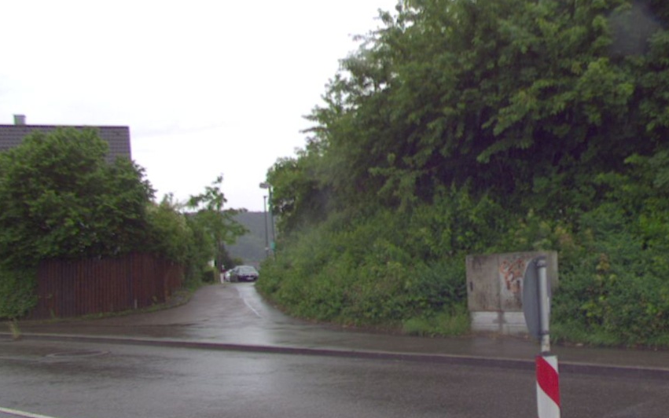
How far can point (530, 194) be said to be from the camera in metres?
17.7

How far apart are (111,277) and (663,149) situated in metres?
16.1

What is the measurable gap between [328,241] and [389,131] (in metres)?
5.01

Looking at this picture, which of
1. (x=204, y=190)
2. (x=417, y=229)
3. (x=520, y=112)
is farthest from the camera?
(x=204, y=190)

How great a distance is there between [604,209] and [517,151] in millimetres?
3705

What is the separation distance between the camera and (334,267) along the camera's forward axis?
20.6m

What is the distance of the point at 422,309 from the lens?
53.2 feet

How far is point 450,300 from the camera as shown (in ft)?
52.4

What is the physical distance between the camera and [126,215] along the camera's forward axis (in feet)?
77.3

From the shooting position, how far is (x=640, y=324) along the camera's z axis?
41.9 ft

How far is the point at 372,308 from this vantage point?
17098 millimetres

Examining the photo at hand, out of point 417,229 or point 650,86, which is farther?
point 417,229

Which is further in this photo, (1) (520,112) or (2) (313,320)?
(2) (313,320)

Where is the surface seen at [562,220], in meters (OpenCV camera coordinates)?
(4.92, 0.23, 16.48)

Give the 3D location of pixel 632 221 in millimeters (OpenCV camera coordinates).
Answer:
(6302, 248, 15973)

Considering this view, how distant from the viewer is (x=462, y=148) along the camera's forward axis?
688 inches

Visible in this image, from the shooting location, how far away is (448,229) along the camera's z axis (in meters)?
17.0

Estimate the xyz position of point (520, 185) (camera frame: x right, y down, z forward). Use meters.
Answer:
(4.25, -0.54, 17.55)

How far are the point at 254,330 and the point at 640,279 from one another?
9203 mm

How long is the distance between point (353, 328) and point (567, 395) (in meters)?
5.35

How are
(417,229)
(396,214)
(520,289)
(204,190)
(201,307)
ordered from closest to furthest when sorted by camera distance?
(520,289) < (417,229) < (396,214) < (201,307) < (204,190)

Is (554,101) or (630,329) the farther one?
(554,101)

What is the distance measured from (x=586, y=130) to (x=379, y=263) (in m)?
5.71
